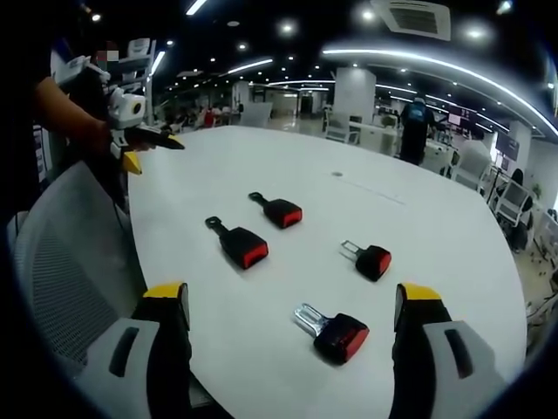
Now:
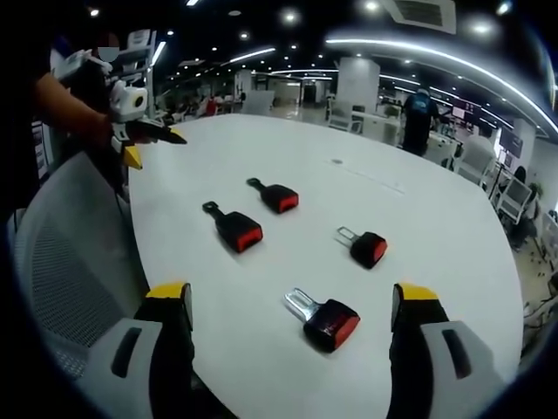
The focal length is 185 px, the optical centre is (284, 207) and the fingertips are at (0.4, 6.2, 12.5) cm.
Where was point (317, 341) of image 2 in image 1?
[328, 354]
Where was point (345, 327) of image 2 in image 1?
[355, 340]
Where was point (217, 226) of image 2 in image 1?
[221, 242]
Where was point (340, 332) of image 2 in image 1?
[351, 345]
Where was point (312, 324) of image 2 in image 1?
[323, 338]
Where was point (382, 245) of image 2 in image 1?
[386, 258]
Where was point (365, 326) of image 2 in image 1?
[373, 337]
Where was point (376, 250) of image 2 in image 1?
[381, 262]
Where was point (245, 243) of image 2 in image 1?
[251, 260]
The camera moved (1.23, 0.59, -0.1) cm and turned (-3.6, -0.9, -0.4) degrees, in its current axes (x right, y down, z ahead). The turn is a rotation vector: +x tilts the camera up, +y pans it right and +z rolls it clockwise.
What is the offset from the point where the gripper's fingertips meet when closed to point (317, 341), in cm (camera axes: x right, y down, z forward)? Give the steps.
Match in image 1: (328, 354)
Lens distortion: too large to triangulate
Depth ≈ 15.7 cm
Right of the camera ≈ 3.6 cm
Down from the camera ≈ 14.4 cm
Offset = (right, down, depth) - fingertips = (3.6, 14.4, 15.7) - (0.4, 6.2, 12.5) = (3.2, 8.2, 3.2) cm
Between the fingers? no
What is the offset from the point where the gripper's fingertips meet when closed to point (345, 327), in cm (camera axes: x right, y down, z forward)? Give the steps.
Match in image 1: (355, 340)
Lens distortion: too large to triangulate
Depth ≈ 15.1 cm
Right of the camera ≈ 6.2 cm
Down from the camera ≈ 12.2 cm
Offset = (right, down, depth) - fingertips = (6.2, 12.2, 15.1) - (0.4, 6.2, 12.5) = (5.8, 6.0, 2.6) cm
Between the fingers? no
